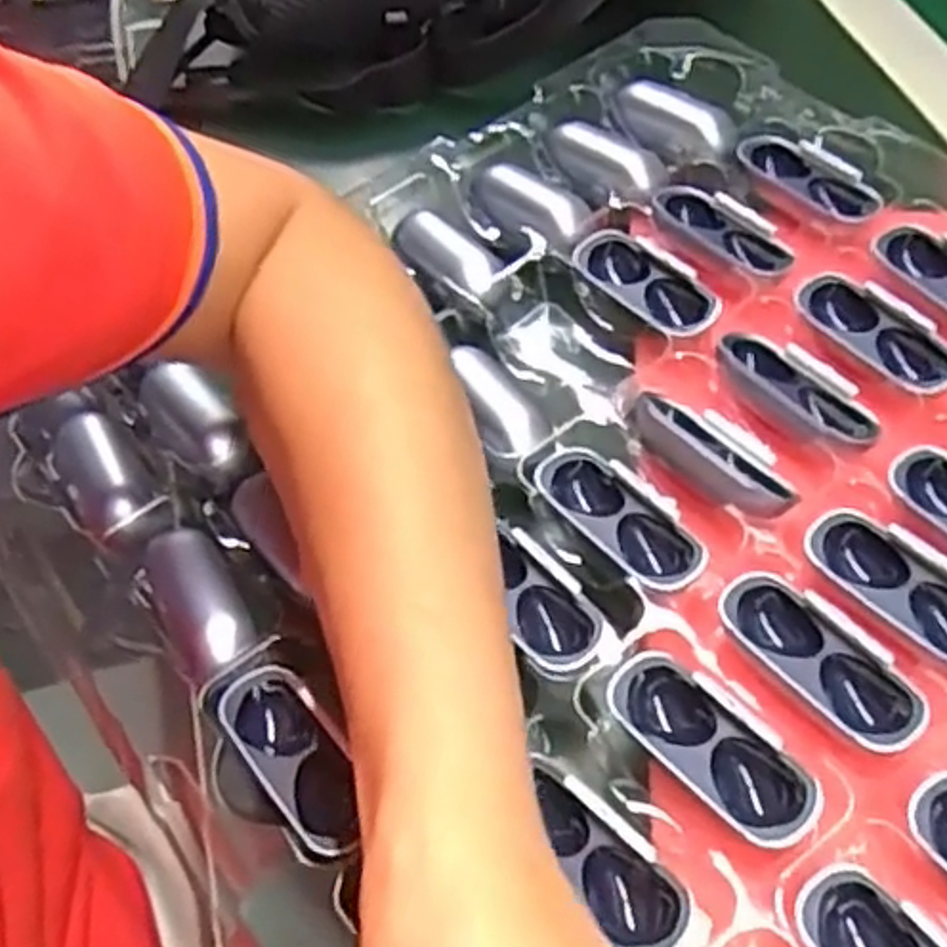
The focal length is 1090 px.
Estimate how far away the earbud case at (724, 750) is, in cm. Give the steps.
Edges: (620, 670), (803, 831)
True size ~ 6.3 cm
Apparent size = sqrt((803 - 620)**2 + (831 - 670)**2) = 244 px
Depth = focal length * true size / apparent size = 1090 * 6.3 / 244 = 28.1 cm
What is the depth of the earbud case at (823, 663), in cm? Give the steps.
Edges: (733, 586), (909, 740)
True size ~ 6.3 cm
Apparent size = sqrt((909 - 733)**2 + (740 - 586)**2) = 234 px
Depth = focal length * true size / apparent size = 1090 * 6.3 / 234 = 29.3 cm
